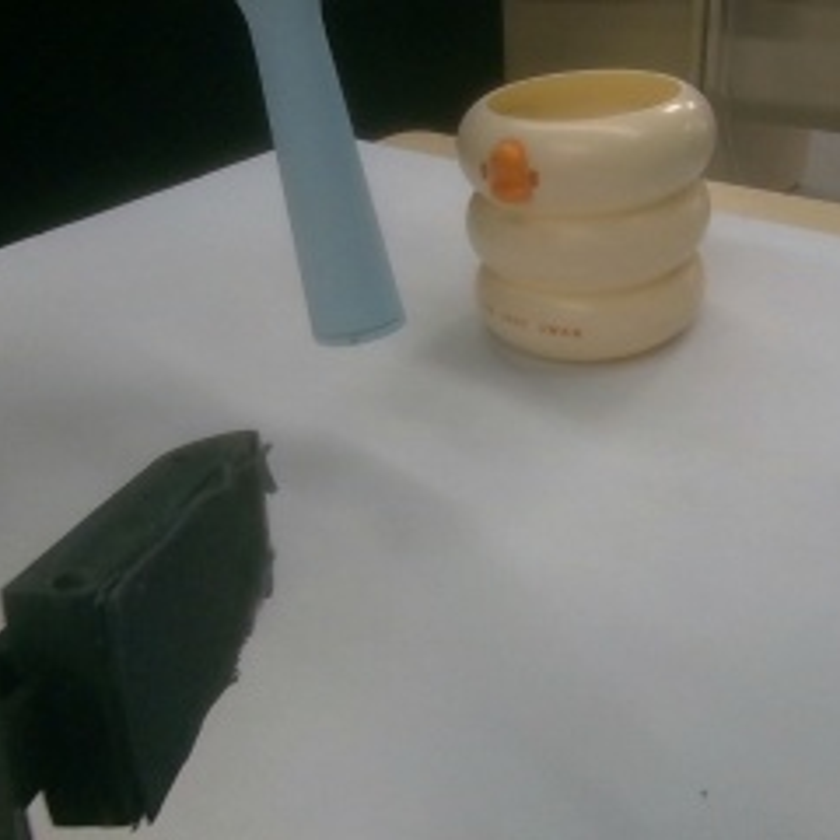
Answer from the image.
Q1. Farther one, the cup or the brush handle?
A. the brush handle
B. the cup
A1. B. the cup

Q2. Let's figure out how wide the cup is.
A. 97 mm
B. 64 mm
A2. A. 97 mm

